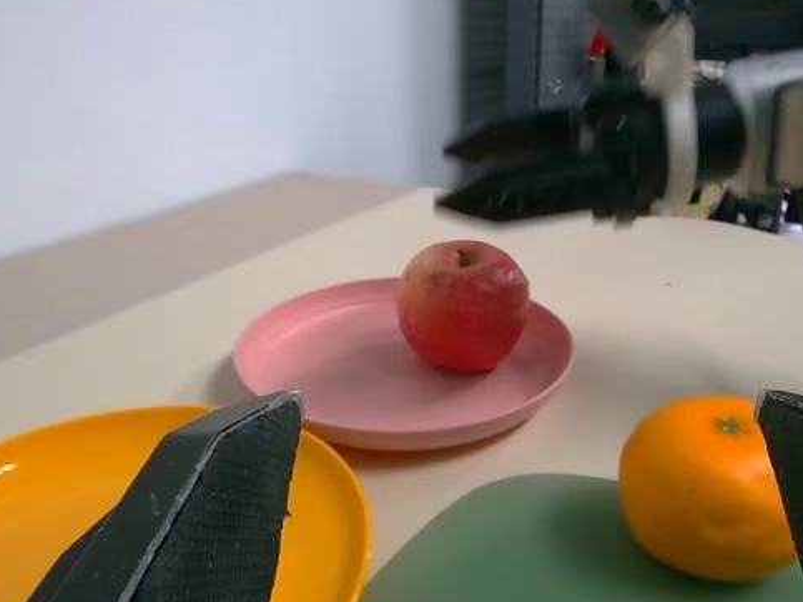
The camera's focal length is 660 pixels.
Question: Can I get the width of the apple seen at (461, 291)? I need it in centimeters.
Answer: 7.3 centimeters

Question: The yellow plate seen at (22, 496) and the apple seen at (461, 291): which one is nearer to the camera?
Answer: The yellow plate

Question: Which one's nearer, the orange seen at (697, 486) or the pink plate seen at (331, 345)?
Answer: The orange

